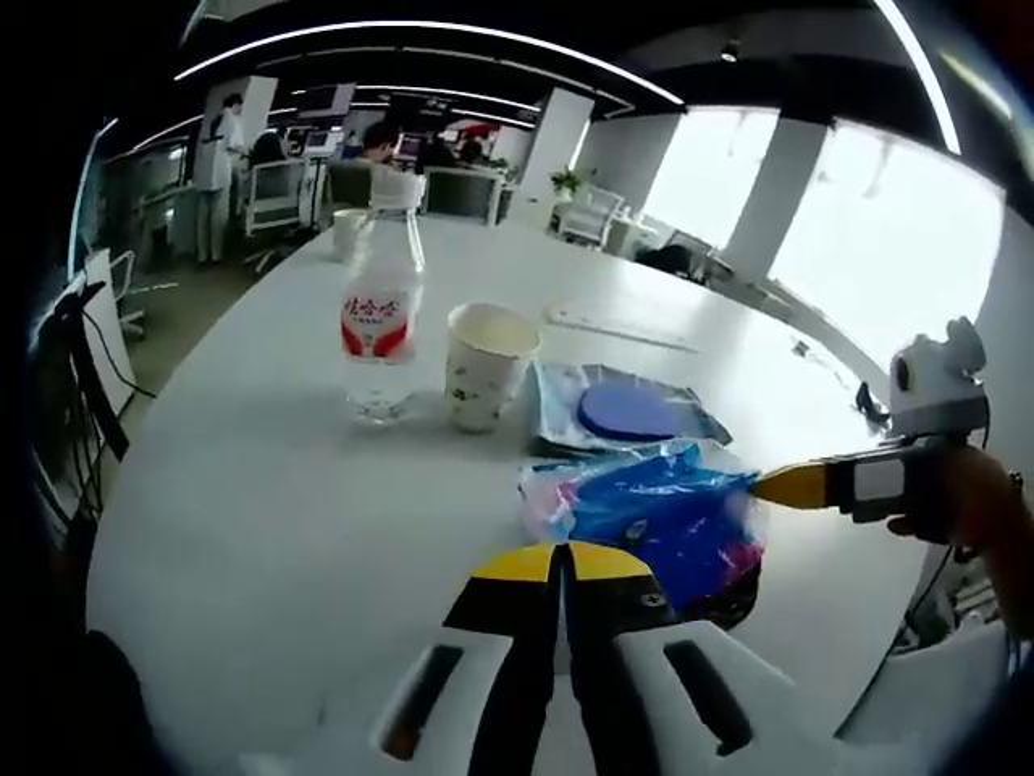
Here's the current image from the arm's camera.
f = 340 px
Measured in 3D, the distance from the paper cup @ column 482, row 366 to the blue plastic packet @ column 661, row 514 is fourteen centimetres.
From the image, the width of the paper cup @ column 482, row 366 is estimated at six centimetres.
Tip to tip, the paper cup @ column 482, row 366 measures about ten centimetres.
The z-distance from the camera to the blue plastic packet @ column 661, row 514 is sixteen centimetres.
